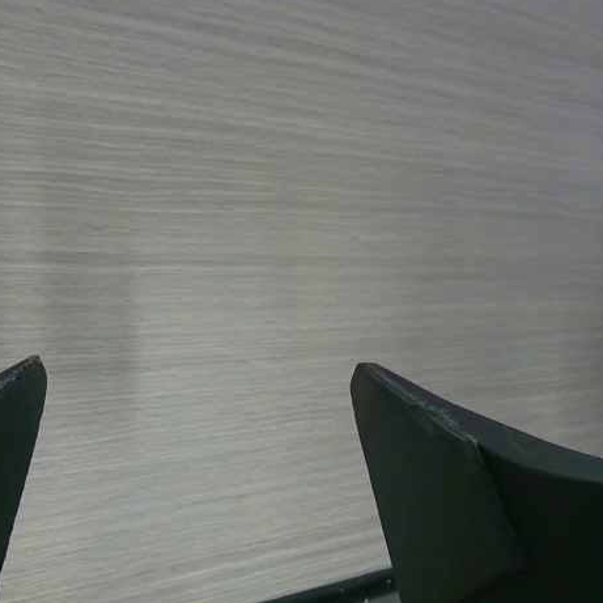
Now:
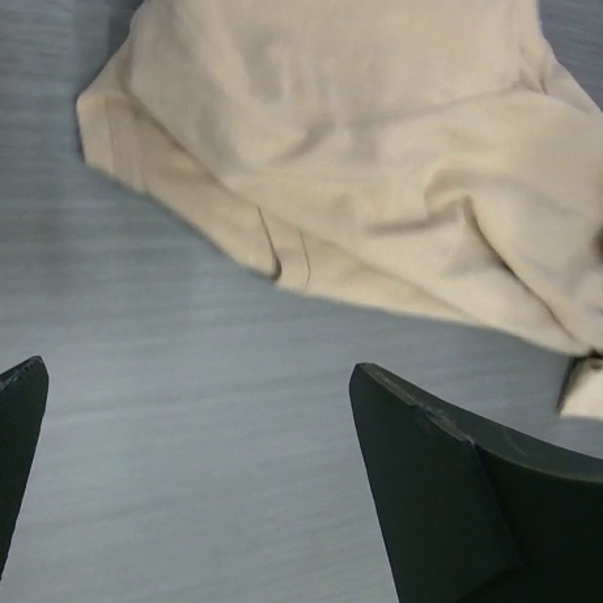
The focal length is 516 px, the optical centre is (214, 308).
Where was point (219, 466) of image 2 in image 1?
[250, 328]
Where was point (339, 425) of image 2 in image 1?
[346, 305]
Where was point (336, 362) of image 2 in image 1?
[336, 247]
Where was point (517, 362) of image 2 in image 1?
[485, 269]
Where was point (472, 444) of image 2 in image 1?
on the gripper
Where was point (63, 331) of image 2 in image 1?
[123, 192]
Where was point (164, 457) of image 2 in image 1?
[204, 312]
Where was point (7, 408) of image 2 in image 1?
on the gripper
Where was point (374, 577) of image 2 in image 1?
hidden
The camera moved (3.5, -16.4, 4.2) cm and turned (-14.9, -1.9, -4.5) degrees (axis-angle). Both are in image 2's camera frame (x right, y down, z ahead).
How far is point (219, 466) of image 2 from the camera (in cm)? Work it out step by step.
In image 1: (250, 328)
Lens distortion: small
With the camera's turn undone = (250, 328) rotated by (14.9, 1.9, 4.5) degrees = (272, 195)
Shift in y = 195 - 466 = -271 px
Pixels from centre = 195 - 308 = -113 px
Depth = (focal length * move down - pixels from centre * move ahead) / shift = (516 * (-16.4) - (-113) * 4.2) / (-271) = (-8462.4 - (-474.6)) / (-271) = -7987.8 / (-271) = 29.5 cm
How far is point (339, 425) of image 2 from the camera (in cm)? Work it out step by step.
In image 1: (346, 305)
Lens distortion: small
With the camera's turn undone = (346, 305) rotated by (14.9, 1.9, 4.5) degrees = (375, 179)
Shift in y = 179 - 425 = -246 px
Pixels from centre = 179 - 308 = -129 px
Depth = (focal length * move down - pixels from centre * move ahead) / shift = (516 * (-16.4) - (-129) * 4.2) / (-246) = (-8462.4 - (-541.8)) / (-246) = -7920.6 / (-246) = 32.2 cm
